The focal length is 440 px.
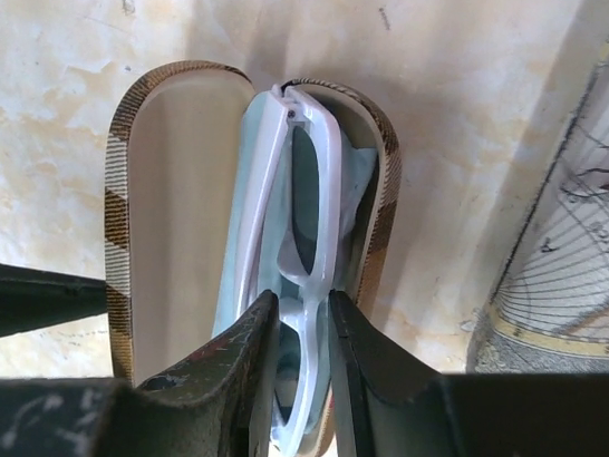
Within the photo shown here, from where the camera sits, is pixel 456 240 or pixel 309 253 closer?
pixel 309 253

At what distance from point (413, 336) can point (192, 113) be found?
0.408 feet

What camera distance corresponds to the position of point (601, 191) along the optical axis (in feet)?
0.34

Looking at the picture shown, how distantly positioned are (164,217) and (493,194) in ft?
0.36

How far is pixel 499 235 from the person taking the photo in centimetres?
15.5

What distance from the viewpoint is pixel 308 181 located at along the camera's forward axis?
132 millimetres

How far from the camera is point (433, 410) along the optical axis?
0.04m

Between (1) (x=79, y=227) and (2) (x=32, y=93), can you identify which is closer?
(2) (x=32, y=93)

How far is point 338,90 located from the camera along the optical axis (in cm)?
12.9

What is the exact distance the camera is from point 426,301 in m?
0.17

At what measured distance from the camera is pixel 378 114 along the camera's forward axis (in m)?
0.13

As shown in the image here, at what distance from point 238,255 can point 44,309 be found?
0.264 feet

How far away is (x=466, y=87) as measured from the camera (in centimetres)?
14.2

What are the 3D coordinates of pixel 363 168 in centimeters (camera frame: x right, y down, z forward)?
(1.7, -1.8, 12.9)

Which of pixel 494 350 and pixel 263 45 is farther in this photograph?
pixel 263 45

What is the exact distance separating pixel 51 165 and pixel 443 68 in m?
0.20

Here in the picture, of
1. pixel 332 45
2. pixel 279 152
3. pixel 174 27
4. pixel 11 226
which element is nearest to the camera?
pixel 279 152

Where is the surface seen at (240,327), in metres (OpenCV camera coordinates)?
(-0.016, 0.024, 0.107)

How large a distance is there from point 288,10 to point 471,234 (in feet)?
0.34

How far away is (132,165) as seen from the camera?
0.387ft

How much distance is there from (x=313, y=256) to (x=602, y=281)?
0.264ft

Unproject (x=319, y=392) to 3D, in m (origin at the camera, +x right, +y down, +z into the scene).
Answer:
(0.006, 0.061, 0.160)

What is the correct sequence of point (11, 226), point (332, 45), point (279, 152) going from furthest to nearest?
point (11, 226) → point (332, 45) → point (279, 152)
